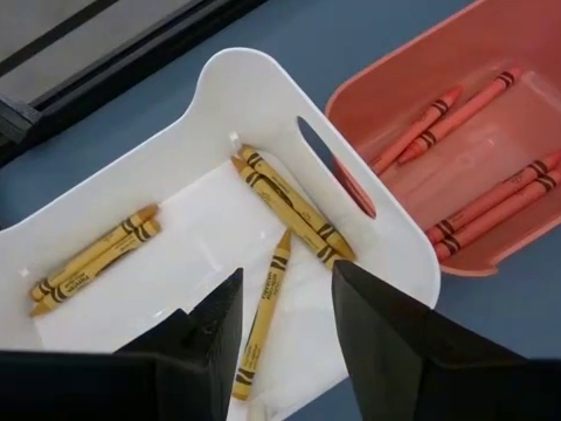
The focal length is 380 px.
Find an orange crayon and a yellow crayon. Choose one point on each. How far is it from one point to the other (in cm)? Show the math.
Orange crayon: pixel (434, 135), depth: about 21.5 cm
Yellow crayon: pixel (270, 292), depth: about 20.3 cm
Gap across the image: about 12.9 cm
Depth gap = 21.5 - 20.3 = 1.2 cm
Total distance = sqrt(gap across the image^2 + depth gap^2) = sqrt(12.9^2 + 1.2^2) = 13.0 cm
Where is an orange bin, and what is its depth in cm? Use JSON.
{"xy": [530, 34], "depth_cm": 20.5}
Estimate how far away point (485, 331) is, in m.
0.190
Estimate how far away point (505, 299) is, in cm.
19.3
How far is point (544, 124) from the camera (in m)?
0.213
